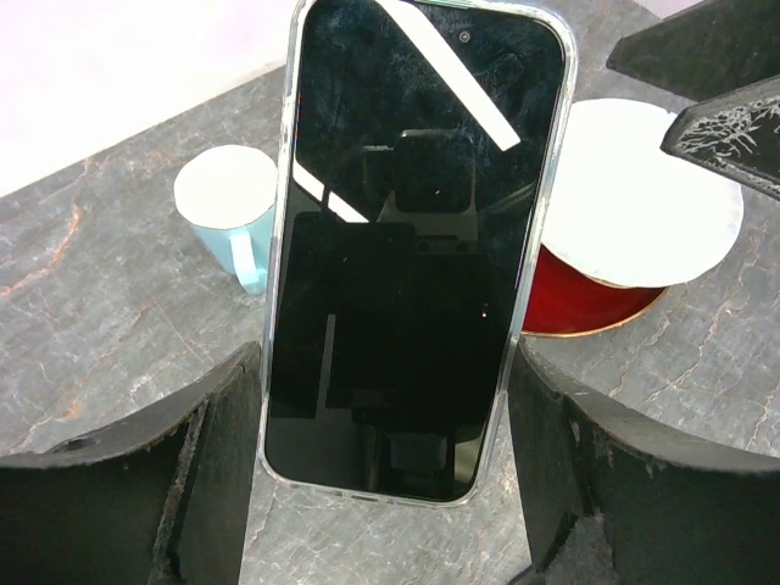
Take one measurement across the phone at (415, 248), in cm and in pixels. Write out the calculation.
Physical size ≈ 7.3 cm
Edge pixels: (275, 235), (534, 260)
Size in the image = √((534 − 275)² + (260 − 235)²) = 260 px
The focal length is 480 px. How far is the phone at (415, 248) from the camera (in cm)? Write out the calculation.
Distance = focal length × physical size ÷ size in the image = 480 × 7.3 ÷ 260 = 13.5 cm
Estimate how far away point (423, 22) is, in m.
0.121
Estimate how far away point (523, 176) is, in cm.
12.8
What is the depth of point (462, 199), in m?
0.130
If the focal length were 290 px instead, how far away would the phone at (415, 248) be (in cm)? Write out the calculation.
Distance = focal length × physical size ÷ size in the image = 290 × 7.3 ÷ 260 = 8.1 cm
